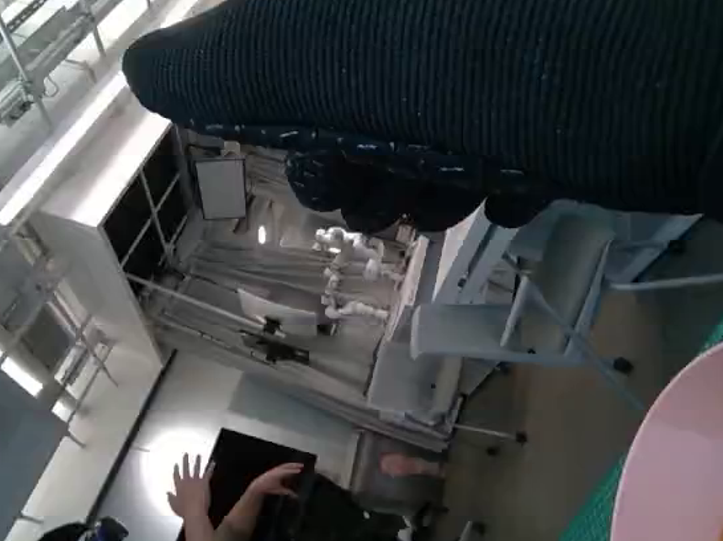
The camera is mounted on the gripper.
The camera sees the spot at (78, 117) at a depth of 292.1cm.
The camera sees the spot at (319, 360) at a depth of 417.8cm.
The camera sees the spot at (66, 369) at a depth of 375.5cm.
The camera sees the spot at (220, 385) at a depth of 425.3cm.
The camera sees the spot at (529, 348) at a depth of 143.5cm.
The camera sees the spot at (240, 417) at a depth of 415.6cm.
